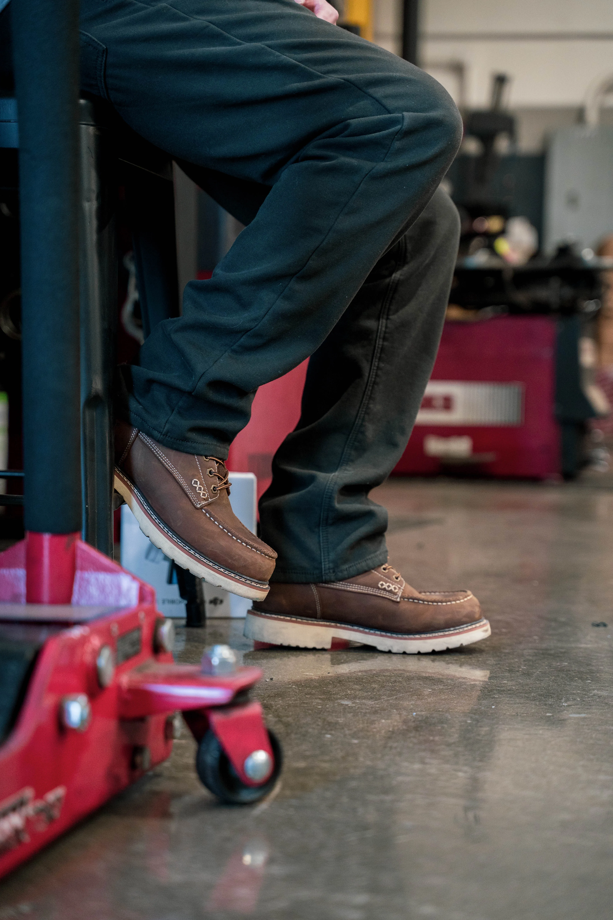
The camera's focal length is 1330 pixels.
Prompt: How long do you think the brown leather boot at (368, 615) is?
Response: ~0.31 meters

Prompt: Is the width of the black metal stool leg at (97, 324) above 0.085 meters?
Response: no

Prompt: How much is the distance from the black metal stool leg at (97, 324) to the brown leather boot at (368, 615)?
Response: ~0.51 meters

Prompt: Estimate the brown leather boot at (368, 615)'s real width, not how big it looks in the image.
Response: ~0.10 meters

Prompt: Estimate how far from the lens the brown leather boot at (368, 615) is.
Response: ~1.70 meters

